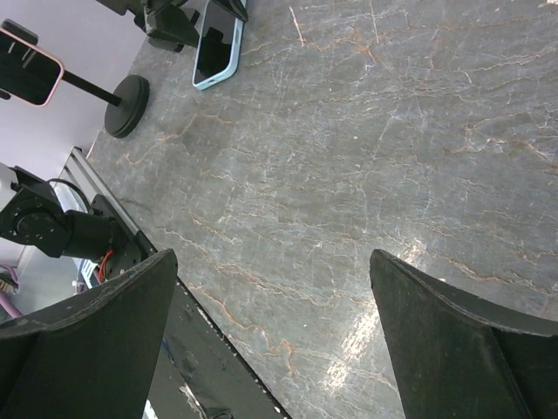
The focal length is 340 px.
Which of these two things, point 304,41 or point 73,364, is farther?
point 304,41

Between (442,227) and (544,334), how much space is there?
0.19 m

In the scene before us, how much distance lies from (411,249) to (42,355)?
226 millimetres

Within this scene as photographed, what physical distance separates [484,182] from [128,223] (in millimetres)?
436

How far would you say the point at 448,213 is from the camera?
0.23 m

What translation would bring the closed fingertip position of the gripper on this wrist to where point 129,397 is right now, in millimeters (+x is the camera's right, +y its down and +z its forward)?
(-43, 36, -47)

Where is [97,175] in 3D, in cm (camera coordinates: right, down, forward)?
(-31.6, -6.0, 59.5)

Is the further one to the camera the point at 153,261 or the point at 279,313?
the point at 279,313

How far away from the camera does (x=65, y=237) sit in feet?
1.36

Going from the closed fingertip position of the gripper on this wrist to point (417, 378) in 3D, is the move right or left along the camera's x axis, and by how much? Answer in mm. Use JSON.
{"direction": "right", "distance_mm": 44}

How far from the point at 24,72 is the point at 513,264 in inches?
22.12

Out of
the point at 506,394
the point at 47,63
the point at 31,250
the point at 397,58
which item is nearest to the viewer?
the point at 506,394

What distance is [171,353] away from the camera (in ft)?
1.18

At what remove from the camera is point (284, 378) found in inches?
10.83

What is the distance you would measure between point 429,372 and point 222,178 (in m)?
0.32

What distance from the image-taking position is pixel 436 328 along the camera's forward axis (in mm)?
88

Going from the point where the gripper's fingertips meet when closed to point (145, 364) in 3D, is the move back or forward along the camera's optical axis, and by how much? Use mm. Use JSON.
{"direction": "back", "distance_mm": 35}

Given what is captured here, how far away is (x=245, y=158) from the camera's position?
14.61 inches

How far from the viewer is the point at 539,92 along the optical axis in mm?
218

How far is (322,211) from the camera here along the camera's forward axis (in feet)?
0.96

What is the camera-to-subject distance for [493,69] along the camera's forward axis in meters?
0.24

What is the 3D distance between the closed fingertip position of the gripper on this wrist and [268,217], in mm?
181

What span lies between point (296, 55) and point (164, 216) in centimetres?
25.1

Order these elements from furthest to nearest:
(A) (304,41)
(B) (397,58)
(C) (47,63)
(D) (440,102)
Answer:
(C) (47,63) → (A) (304,41) → (B) (397,58) → (D) (440,102)

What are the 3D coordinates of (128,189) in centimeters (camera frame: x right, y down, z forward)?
(-22.4, -3.1, 51.2)

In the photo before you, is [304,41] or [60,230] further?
[60,230]

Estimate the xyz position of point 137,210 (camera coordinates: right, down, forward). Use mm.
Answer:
(-198, 1, 481)
